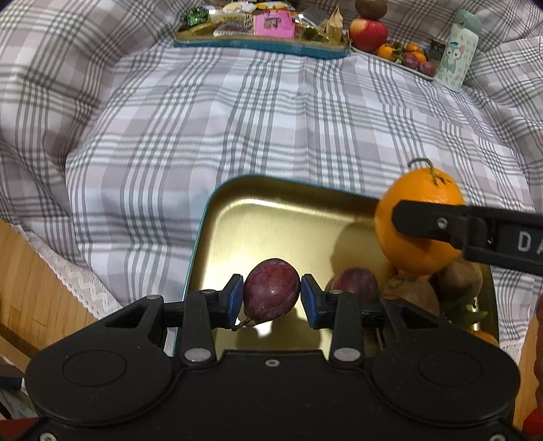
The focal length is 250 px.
> From the camera, how far is the bed at (238, 119)?
Approx. 10.2 in.
> Under 8 in from the camera, point (135, 38)? Answer yes or no.
No.
> Checking: how far is point (407, 286) from my camera right now?
Approx. 6.8 in.
